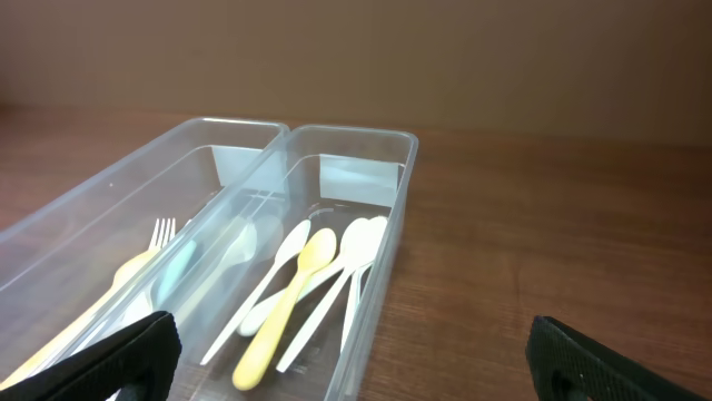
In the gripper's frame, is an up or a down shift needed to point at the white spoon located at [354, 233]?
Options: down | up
down
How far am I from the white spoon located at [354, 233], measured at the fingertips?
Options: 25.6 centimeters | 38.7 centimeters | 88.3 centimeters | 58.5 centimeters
25.6 centimeters
